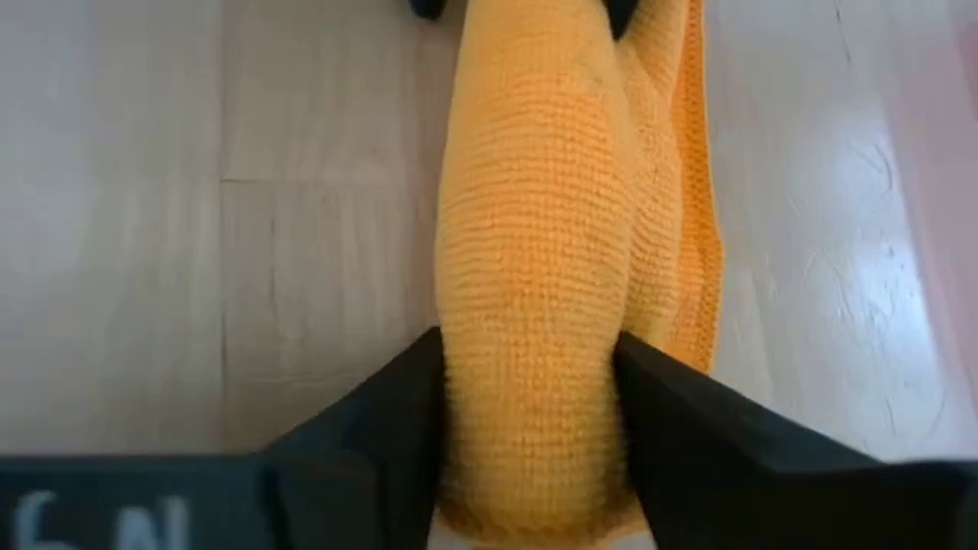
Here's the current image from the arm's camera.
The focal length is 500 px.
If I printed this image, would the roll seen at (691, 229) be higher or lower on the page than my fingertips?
Higher.
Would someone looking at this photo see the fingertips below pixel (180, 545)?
No.
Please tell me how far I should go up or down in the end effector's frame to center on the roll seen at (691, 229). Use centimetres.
Up: 2.2 cm.
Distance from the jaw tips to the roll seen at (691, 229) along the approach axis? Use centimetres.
Roughly 3.0 cm.
